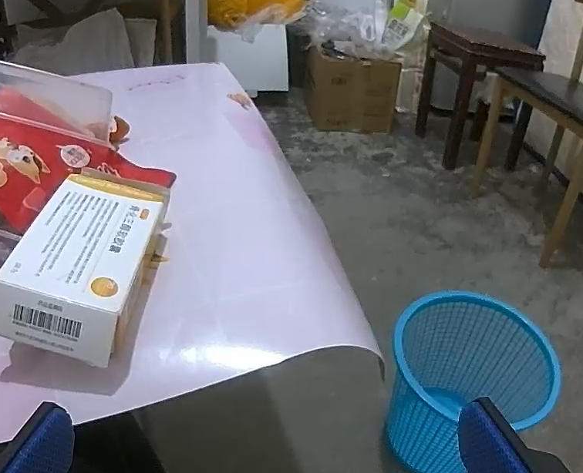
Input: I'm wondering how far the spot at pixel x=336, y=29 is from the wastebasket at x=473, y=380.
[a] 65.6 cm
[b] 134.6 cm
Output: b
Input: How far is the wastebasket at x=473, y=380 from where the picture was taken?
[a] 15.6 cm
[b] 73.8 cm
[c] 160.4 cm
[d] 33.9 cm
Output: b
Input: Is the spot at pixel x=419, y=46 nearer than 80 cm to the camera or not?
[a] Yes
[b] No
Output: b
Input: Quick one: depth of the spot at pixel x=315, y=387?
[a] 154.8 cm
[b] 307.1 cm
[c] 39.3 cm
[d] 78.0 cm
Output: d
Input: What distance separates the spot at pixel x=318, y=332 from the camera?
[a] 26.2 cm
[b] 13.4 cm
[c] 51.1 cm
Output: a
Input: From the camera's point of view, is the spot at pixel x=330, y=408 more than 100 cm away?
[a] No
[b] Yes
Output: a
